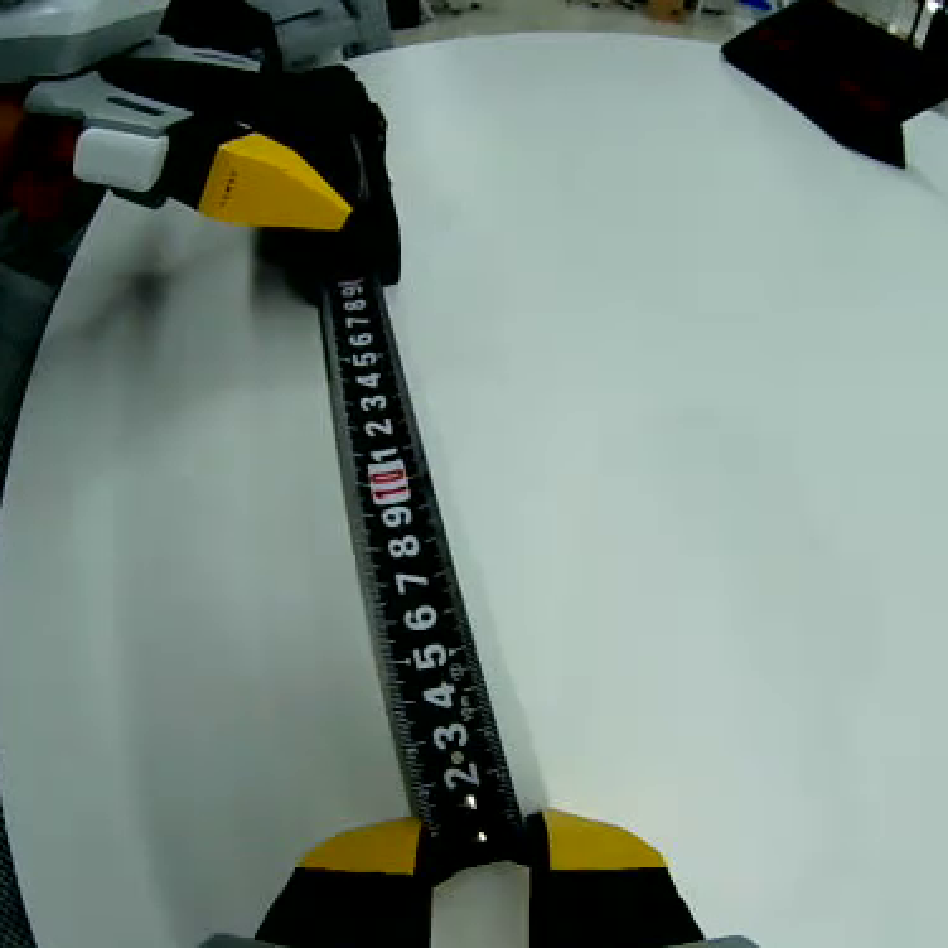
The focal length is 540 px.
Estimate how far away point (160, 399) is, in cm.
17.7
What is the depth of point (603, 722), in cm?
13.1
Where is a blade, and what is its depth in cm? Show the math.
Location: (404, 566)
Edge pixels: (367, 585), (450, 565)
Span in the image = √((450 − 367)² + (585 − 565)²) = 85 px
Physical span ≈ 2.0 cm
Depth = focal length × physical span / span in the image = 540 × 2.0 / 85 = 12.7 cm
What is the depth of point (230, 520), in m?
0.157
